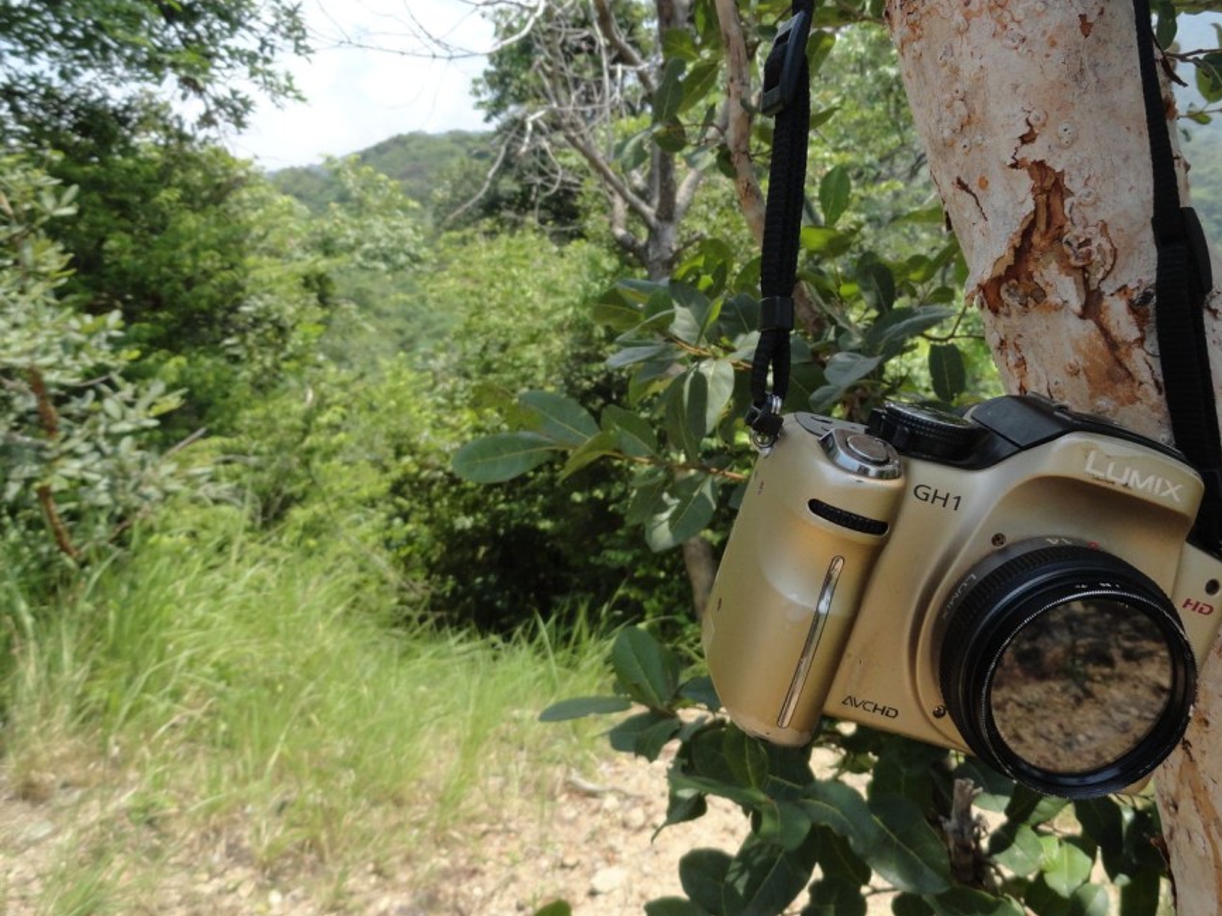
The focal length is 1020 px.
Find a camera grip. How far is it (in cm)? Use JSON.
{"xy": [794, 585], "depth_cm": 24.0}
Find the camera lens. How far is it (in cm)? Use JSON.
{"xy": [1067, 668], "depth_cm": 23.0}
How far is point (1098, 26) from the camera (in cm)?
23.4
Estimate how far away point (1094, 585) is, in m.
0.215
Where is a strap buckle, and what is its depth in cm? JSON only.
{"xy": [784, 64], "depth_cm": 24.5}
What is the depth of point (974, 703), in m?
0.221
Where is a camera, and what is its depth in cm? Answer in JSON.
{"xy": [970, 589], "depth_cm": 22.7}
